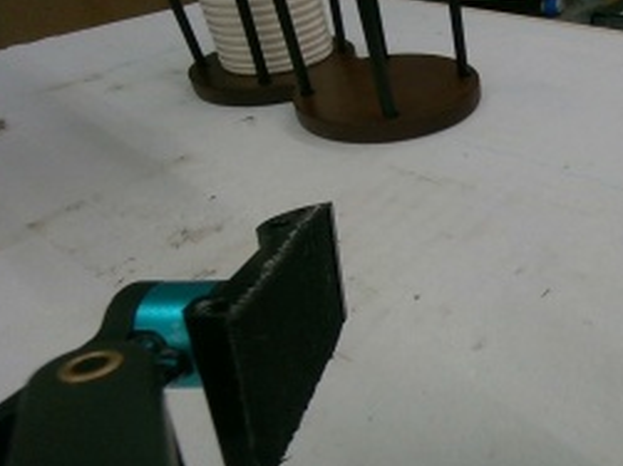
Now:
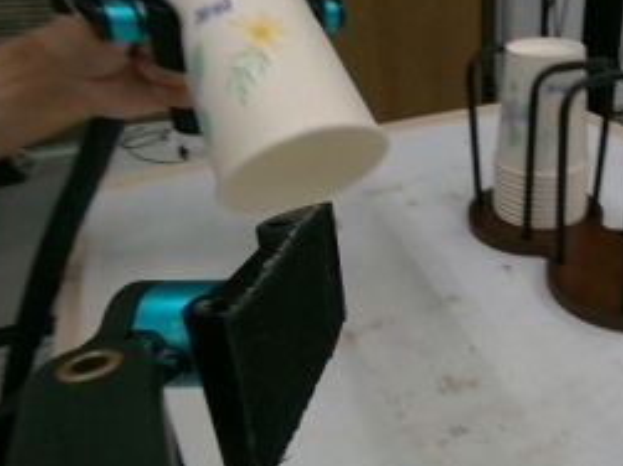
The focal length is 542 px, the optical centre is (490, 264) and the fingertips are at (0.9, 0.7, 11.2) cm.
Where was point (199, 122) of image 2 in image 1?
out of view
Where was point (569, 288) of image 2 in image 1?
[323, 113]
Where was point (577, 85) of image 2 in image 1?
out of view
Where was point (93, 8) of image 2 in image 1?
out of view
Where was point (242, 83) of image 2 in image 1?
out of view
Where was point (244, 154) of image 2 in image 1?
out of view
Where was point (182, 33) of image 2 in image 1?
out of view
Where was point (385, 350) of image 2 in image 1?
[90, 227]
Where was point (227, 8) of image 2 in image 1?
out of view
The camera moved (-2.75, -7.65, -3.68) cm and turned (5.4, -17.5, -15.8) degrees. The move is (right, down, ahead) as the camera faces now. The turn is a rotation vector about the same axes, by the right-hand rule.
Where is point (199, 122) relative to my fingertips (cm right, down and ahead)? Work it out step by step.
Match in image 1: out of view, so can't triangulate
Depth ≈ 19.9 cm
Right of the camera = (x - centre x) * depth / focal length = (199 - 490) * 19.9 / 542 = -10.7 cm
Down from the camera = (y - centre y) * depth / focal length = (122 - 264) * 19.9 / 542 = -5.2 cm
From the fingertips = (right, down, depth) - fingertips = (-10.7, -5.2, 19.9) - (0.9, 0.7, 11.2) = (-11.6, -5.9, 8.7) cm
Between the fingers? no
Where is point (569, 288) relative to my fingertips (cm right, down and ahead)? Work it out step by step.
Match in image 1: (323, 113)
Lens distortion: small
Corrected for the turn = (323, 113) rotated by (-5.4, 17.5, 15.8) degrees = (531, 155)
Shift in y = 155 - 288 = -133 px
Pixels from centre = 155 - 264 = -109 px
Depth = (focal length * move down - pixels from centre * move ahead) / shift = (542 * (-7.65) - (-109) * (-3.68)) / (-133) = (-4146.3 - 401.12) / (-133) = -4547.42 / (-133) = 34.2 cm
Right of the camera = (x - centre x) * depth / focal length = (569 - 490) * 34.2 / 542 = 5.0 cm
Down from the camera = (y - centre y) * depth / focal length = (288 - 264) * 34.2 / 542 = 1.5 cm
From the fingertips = (right, down, depth) - fingertips = (5.0, 1.5, 34.2) - (0.9, 0.7, 11.2) = (4.1, 0.8, 23.0) cm
Between the fingers? no
